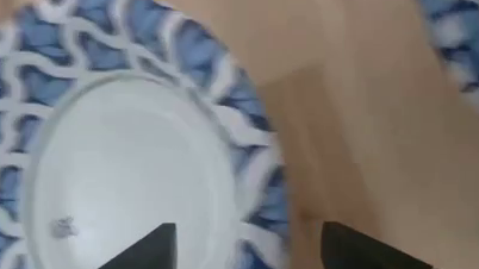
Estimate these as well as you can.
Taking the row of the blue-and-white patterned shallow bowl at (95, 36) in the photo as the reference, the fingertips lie below it.
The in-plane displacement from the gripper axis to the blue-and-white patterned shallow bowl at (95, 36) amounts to 0.06m to the left and 0.05m up.
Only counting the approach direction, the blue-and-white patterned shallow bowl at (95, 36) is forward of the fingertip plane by 0.07m.
